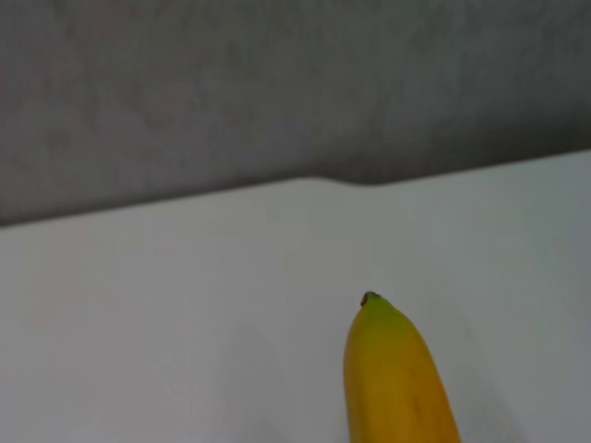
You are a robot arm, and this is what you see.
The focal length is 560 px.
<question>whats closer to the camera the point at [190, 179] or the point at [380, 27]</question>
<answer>From the camera's viewpoint, the closer of the point at [190, 179] and the point at [380, 27] is the point at [380, 27].</answer>
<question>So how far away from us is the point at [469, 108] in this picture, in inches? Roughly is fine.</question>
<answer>The point at [469, 108] appears at a camera distance of 16 inches.</answer>
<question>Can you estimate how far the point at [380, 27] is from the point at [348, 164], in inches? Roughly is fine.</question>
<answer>The actual distance between the point at [348, 164] and the point at [380, 27] is close to 4 inches.</answer>
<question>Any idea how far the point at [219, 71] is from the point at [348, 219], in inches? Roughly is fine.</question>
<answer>Between the point at [219, 71] and the point at [348, 219], the distance is 5 inches.</answer>
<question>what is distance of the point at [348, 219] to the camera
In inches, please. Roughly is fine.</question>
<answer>The camera is separated from the point at [348, 219] by 15 inches.</answer>
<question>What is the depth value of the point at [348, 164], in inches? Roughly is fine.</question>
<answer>The depth of the point at [348, 164] is 17 inches.</answer>
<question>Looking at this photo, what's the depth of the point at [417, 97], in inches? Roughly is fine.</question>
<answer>In this image, the depth of the point at [417, 97] is roughly 16 inches.</answer>
